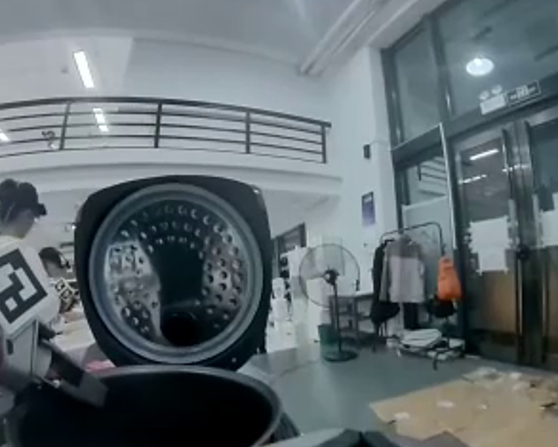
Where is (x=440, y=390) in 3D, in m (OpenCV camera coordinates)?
(1.245, 1.317, 1.767)

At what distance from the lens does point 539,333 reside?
5.664ft

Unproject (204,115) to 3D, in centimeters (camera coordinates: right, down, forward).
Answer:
(-109.5, -156.6, 432.3)

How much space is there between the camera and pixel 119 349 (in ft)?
1.18

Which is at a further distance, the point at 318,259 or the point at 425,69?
the point at 318,259

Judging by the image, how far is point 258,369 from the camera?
3.18 metres

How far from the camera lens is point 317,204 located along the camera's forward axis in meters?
5.32

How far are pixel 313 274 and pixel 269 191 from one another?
1479 mm

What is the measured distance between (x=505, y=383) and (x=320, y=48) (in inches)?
204.79

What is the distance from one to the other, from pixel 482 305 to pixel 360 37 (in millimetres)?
4151

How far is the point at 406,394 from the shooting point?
185.7cm

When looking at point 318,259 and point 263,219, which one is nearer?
point 263,219

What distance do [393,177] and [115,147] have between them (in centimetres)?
369.5

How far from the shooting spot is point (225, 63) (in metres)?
4.63

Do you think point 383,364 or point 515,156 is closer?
point 515,156

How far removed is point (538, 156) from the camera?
1944 millimetres

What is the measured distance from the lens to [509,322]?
2045mm

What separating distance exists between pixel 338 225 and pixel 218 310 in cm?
433.9

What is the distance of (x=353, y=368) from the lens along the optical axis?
271.1 centimetres

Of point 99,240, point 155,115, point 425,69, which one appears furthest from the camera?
point 155,115

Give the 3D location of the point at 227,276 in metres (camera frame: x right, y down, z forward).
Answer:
(-0.069, 0.069, 0.388)

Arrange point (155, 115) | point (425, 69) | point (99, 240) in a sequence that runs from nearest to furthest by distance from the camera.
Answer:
point (99, 240)
point (425, 69)
point (155, 115)

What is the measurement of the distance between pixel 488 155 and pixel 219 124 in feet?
11.79
